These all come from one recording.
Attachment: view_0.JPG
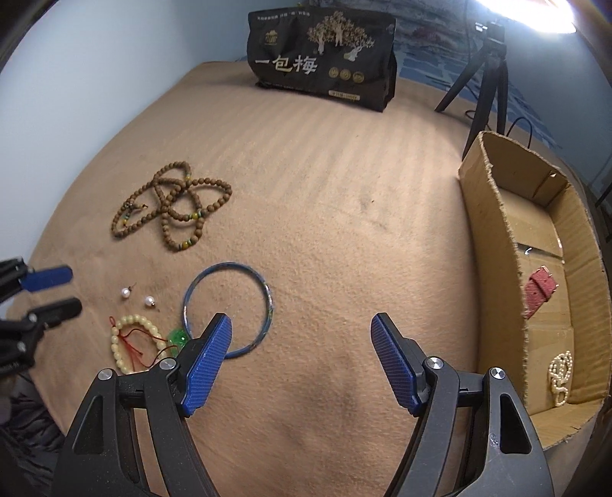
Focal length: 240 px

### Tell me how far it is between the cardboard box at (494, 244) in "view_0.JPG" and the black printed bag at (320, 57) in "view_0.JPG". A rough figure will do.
The distance of the cardboard box at (494, 244) in "view_0.JPG" from the black printed bag at (320, 57) in "view_0.JPG" is about 31 cm.

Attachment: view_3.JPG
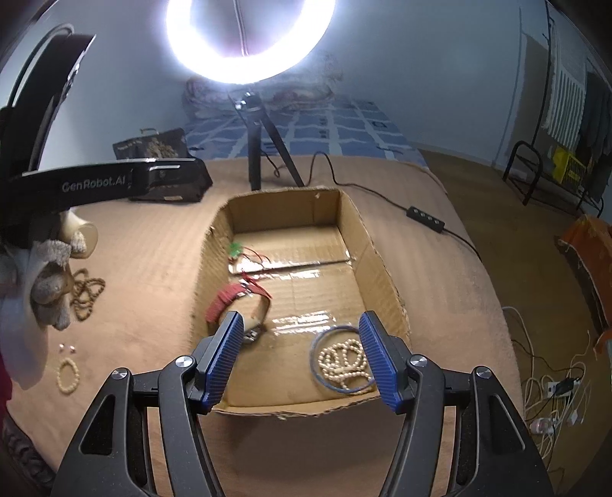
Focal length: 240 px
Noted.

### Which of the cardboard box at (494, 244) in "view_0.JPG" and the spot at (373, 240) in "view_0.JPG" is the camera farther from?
Measured from the camera, the farther of the cardboard box at (494, 244) in "view_0.JPG" and the spot at (373, 240) in "view_0.JPG" is the spot at (373, 240) in "view_0.JPG".

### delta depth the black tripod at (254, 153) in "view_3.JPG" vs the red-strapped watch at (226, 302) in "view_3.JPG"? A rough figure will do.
Depth-wise, the black tripod at (254, 153) in "view_3.JPG" exceeds the red-strapped watch at (226, 302) in "view_3.JPG" by 14 cm.

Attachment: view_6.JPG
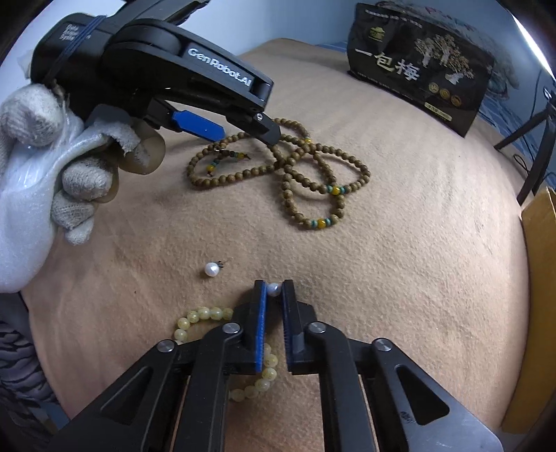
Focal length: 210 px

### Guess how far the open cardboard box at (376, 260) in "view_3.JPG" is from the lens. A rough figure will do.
The z-distance from the camera to the open cardboard box at (376, 260) in "view_3.JPG" is 23 cm.

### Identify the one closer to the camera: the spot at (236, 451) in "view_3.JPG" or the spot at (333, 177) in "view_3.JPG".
Of the spot at (236, 451) in "view_3.JPG" and the spot at (333, 177) in "view_3.JPG", the one in front from the camera's view is the spot at (236, 451) in "view_3.JPG".

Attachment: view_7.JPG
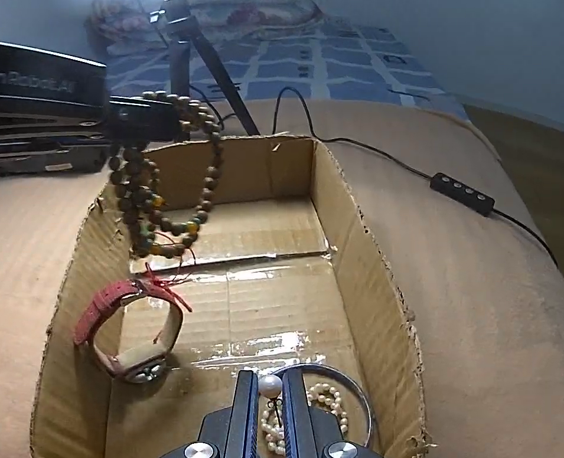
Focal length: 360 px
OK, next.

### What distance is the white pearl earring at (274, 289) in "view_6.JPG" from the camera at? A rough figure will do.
The white pearl earring at (274, 289) in "view_6.JPG" has a depth from the camera of 12 cm.

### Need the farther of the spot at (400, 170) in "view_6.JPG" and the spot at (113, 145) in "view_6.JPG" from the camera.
Of the spot at (400, 170) in "view_6.JPG" and the spot at (113, 145) in "view_6.JPG", the more remote from the camera is the spot at (400, 170) in "view_6.JPG".

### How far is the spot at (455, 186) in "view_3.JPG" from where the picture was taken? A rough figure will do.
The spot at (455, 186) in "view_3.JPG" lies at roughly 110 cm from the camera.

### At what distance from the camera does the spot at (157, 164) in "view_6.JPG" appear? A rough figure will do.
From the look of it, the spot at (157, 164) in "view_6.JPG" is 11 cm from the camera.

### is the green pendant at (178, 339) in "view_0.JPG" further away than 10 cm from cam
Yes

